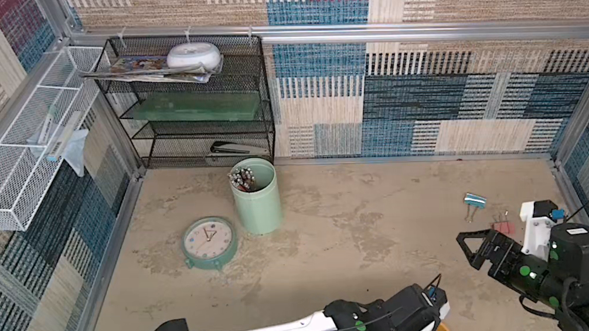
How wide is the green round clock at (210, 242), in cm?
12.9
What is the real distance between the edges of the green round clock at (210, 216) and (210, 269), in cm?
13.0
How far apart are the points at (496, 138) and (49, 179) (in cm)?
105.7
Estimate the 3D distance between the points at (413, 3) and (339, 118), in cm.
34.2
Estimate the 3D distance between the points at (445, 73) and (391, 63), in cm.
13.5
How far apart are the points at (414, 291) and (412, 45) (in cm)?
63.2
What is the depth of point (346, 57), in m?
1.03
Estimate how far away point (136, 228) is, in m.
1.09
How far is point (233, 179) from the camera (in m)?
0.94
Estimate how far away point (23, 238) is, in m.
0.82
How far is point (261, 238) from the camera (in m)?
1.07
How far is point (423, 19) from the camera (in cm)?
95.8
